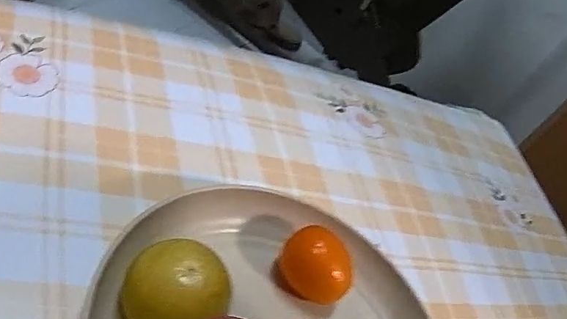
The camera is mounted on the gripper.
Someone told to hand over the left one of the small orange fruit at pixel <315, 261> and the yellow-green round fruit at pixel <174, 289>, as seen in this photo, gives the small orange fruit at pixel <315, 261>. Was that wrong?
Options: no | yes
yes
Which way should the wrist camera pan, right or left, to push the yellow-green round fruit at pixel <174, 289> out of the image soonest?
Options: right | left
right
